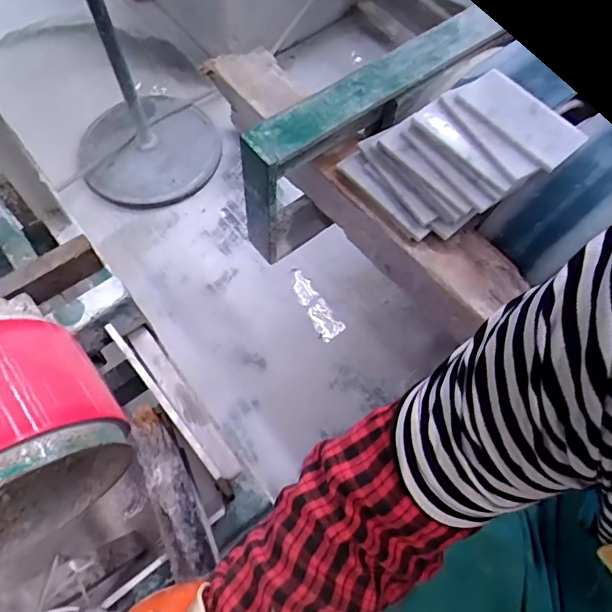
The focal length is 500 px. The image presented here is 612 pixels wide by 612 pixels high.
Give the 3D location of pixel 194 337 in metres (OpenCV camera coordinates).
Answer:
(-0.279, 0.079, 1.243)

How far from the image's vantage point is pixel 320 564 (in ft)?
1.02

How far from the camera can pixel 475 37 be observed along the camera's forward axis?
2.445 feet

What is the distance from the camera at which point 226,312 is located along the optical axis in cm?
131.4

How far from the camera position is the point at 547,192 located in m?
0.62

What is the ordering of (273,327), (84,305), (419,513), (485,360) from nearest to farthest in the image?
(485,360)
(419,513)
(84,305)
(273,327)

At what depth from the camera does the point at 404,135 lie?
62.9 centimetres

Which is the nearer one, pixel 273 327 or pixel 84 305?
pixel 84 305

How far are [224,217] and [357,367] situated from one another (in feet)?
1.85

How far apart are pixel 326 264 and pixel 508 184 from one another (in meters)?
0.78

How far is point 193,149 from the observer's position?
1476mm

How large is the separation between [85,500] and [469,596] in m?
0.49

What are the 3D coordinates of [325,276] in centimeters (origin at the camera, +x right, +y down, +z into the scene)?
(5.3, -7.8, 134.1)

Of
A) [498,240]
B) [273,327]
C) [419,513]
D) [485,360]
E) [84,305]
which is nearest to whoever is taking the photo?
[485,360]

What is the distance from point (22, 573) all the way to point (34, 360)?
2.414ft

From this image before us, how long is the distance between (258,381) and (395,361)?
1.182ft

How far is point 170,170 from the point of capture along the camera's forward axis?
1.45 m

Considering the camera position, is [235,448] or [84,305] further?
[235,448]

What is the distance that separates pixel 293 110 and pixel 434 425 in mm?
496

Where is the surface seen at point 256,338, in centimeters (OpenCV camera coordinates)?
(-12.8, 8.5, 128.2)

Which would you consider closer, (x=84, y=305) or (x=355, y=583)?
(x=355, y=583)

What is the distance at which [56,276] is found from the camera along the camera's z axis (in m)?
0.85

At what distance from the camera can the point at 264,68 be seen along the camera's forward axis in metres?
0.77
